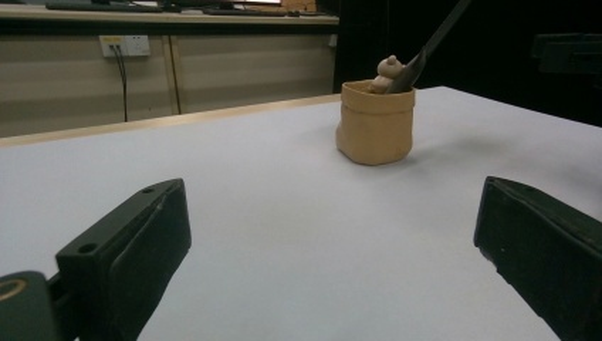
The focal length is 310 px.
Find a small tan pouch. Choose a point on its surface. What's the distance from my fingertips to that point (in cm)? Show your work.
Where the fingertips would meet: pixel (327, 191), depth ≈ 11.4 cm
Small tan pouch: pixel (376, 115), depth ≈ 30.3 cm
Ahead = object depth - fingertip depth = 30.3 - 11.4 = 18.9 cm
Right of the fingertips ≈ 6.5 cm
Down from the fingertips ≈ -6.2 cm
Straight-line distance = √(ahead² + right² + down²) = √(18.9² + 6.5² + (-6.2)²) = 20.9 cm
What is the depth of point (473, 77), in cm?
104.9
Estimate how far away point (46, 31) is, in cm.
108.2
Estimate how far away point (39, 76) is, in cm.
113.6
